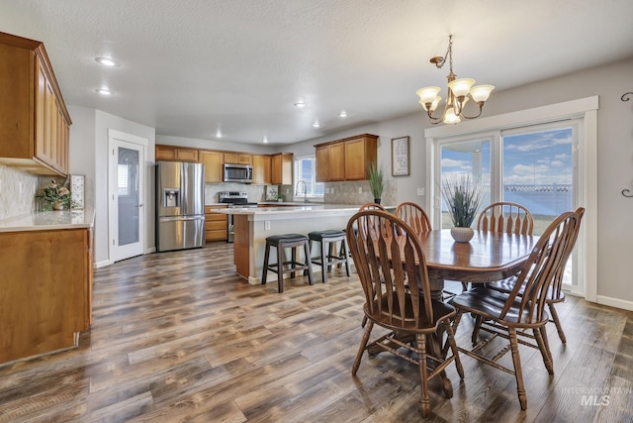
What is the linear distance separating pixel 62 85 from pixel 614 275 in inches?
240

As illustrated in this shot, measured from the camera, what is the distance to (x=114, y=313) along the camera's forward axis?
107 inches

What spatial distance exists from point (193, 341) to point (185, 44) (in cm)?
235

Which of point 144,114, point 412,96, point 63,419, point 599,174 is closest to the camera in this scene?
point 63,419

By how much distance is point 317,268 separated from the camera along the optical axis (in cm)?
421

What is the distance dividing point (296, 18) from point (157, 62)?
1.52m

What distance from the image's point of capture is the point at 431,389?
1.66 metres

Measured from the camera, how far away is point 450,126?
411 centimetres

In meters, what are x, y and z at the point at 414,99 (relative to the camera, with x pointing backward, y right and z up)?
(-3.97, 1.29, 1.46)

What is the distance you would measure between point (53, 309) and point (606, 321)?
422cm

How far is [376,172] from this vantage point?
16.1 feet

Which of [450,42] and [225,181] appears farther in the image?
[225,181]

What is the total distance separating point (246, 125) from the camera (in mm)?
5445

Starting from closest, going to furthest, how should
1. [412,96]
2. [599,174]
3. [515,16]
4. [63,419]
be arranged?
[63,419], [515,16], [599,174], [412,96]

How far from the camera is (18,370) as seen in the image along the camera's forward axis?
183 centimetres

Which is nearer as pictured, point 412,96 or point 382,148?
point 412,96

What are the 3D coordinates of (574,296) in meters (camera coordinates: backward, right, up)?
(-3.19, 2.70, -0.89)

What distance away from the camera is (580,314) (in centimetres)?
269

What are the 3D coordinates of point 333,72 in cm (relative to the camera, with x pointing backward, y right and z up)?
(-311, 18, 142)

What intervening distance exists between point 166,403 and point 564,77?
438cm

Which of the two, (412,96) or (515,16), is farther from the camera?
(412,96)

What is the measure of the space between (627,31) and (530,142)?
1.35m

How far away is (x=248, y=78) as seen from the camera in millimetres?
3273
